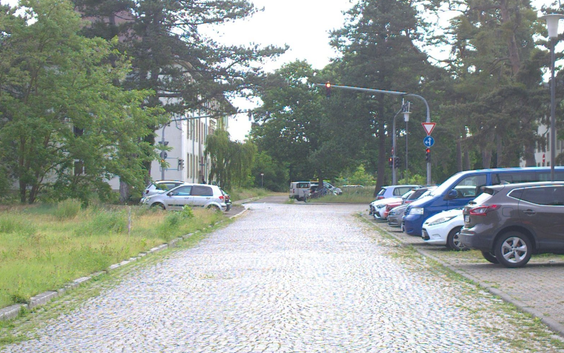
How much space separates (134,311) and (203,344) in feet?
11.5

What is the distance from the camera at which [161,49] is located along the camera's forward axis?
73.1 metres

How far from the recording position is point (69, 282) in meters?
18.2

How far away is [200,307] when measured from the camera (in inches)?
612

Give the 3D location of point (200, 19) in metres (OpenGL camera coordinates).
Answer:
(-4.86, 9.31, -73.36)

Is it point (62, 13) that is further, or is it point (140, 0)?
point (140, 0)

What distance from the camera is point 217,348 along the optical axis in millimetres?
11488

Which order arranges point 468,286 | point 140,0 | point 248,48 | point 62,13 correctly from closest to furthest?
1. point 468,286
2. point 62,13
3. point 140,0
4. point 248,48

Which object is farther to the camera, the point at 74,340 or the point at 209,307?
the point at 209,307

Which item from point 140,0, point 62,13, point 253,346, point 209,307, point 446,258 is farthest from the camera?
point 140,0

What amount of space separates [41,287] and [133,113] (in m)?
40.0

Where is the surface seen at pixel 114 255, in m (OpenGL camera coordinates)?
(-3.26, -1.52, -23.86)

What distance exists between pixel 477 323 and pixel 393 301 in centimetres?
230

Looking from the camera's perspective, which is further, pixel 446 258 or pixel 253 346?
pixel 446 258

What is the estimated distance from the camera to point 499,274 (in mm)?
21990

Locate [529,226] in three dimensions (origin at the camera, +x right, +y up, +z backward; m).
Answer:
(4.57, -0.91, -22.66)

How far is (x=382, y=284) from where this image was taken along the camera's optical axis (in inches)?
741

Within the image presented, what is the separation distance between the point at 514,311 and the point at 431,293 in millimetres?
2135

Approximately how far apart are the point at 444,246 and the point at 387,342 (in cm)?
1793

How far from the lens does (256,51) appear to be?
7570cm

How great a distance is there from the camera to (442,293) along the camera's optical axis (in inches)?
702

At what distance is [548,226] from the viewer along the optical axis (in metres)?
22.6

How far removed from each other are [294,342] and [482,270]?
11.9 m
